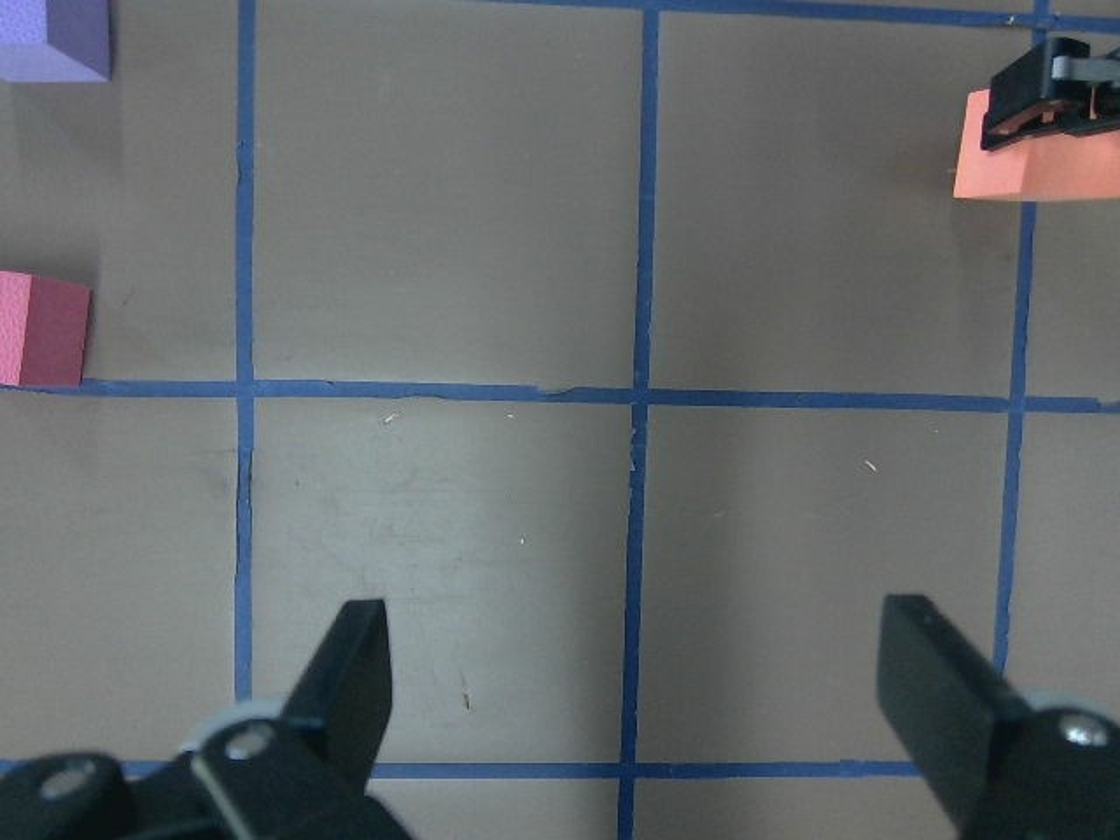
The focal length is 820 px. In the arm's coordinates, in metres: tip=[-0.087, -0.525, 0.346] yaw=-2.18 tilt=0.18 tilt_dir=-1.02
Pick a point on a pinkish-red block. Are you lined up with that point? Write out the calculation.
Pinkish-red block: at (44, 314)
Going straight down, the gripper lands at: (565, 458)
Offset right in the picture ≈ -0.285 m
Offset up in the picture ≈ 0.087 m
Picture right, in the arm's axes = (cos(yaw), sin(yaw)) = (cos(-2.18), sin(-2.18)) = (-0.572, -0.820)
Picture up, in the arm's axes = (-sin(yaw), cos(yaw)) = (0.820, -0.572)
Move = offset right × picture right + offset up × picture up = -0.285 × (-0.572, -0.820) + 0.087 × (0.820, -0.572) = (0.234, 0.184) m
Target = tip + move = (-0.087, -0.525) + (0.234, 0.184) = (0.147, -0.341) m
Distance to move = √(0.234² + 0.184²) = 0.298 m
Lined up (within 0.02 m)? 0.298 ≥ 0.02, so no
